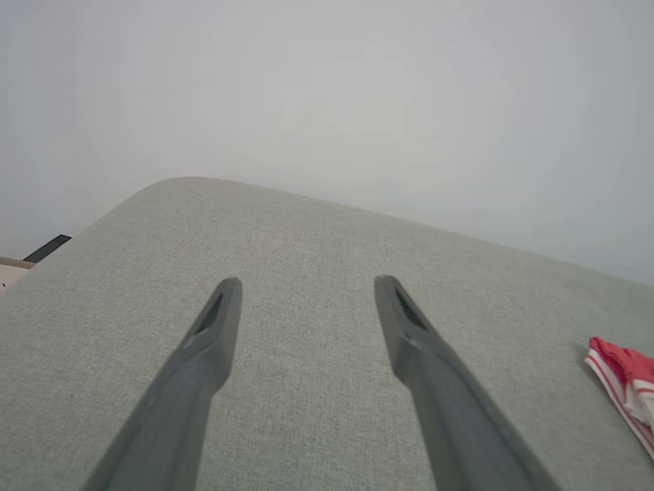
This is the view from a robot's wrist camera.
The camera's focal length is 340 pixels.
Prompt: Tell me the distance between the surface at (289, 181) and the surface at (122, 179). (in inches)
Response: 13.3 in

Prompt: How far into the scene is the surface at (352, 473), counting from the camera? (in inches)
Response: 7.7 in

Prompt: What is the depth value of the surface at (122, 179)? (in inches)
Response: 25.0 in

